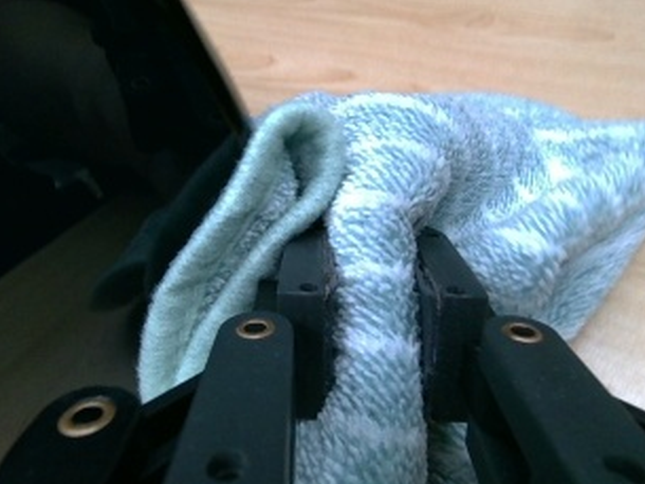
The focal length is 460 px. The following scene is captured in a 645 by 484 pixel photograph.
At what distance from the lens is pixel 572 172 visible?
106 mm

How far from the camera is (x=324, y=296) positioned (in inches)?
2.90

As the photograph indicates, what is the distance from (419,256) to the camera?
91 millimetres

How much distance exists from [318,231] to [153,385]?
45mm

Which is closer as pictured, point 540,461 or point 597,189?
point 540,461

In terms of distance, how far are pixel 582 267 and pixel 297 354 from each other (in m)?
0.075

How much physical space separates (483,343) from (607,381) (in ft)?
0.228

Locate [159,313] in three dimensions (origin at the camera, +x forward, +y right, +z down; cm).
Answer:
(8.9, -3.1, 1.4)

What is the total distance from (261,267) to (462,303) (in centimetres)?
3.9

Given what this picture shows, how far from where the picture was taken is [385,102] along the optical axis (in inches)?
3.95

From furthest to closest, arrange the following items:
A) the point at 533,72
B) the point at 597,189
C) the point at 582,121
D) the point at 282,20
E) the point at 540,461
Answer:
the point at 282,20, the point at 533,72, the point at 582,121, the point at 597,189, the point at 540,461

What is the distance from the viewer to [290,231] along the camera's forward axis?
0.092 meters

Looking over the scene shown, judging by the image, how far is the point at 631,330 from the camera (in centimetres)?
12.1

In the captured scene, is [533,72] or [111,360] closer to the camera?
[111,360]

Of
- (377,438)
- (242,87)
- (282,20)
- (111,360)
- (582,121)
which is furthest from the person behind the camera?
(282,20)

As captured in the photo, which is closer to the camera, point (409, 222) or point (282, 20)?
point (409, 222)

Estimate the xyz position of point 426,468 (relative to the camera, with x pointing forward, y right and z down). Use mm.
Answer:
(79, 18, 39)

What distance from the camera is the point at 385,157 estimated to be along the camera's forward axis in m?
0.095

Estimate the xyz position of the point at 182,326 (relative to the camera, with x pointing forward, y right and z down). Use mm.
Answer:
(90, -27, 17)

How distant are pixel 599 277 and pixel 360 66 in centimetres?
15.4

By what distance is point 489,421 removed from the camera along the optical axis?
68 millimetres

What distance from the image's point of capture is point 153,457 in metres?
0.063

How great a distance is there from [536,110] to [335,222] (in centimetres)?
8.6
